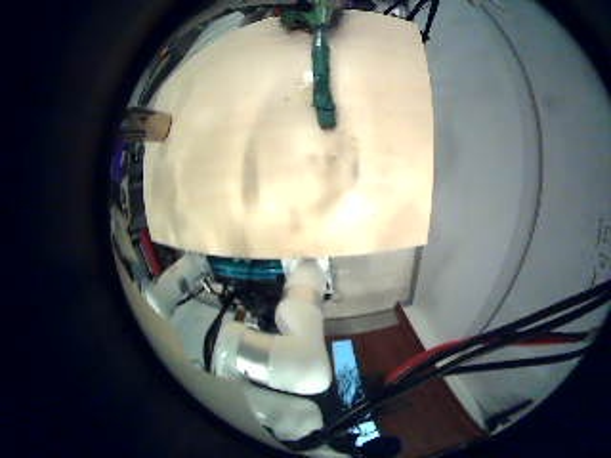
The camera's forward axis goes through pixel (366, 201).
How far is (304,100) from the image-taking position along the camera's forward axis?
26.4 cm

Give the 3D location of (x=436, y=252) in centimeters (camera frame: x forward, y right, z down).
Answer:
(100.2, 53.6, 39.5)

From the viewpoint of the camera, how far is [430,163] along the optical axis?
1.197ft

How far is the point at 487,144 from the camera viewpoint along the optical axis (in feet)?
1.838

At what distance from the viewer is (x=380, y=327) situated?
1215 mm

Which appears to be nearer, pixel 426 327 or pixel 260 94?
pixel 260 94

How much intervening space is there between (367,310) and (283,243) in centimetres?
148.3

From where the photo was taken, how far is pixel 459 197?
791mm

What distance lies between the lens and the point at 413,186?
36.4cm

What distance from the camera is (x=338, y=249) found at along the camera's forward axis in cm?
34.7

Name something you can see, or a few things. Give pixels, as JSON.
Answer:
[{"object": "bouquet", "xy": [323, 67]}]

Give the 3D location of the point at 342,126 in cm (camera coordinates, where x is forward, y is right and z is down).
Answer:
(29.6, -5.4, -16.7)

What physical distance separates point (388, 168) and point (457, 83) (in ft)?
2.877

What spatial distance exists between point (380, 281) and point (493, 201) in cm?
113.4

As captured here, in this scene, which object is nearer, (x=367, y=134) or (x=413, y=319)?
(x=367, y=134)

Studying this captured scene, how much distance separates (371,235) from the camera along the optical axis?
36.1 centimetres

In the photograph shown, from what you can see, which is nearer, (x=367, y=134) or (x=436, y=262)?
(x=367, y=134)

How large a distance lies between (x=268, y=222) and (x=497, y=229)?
92.7cm
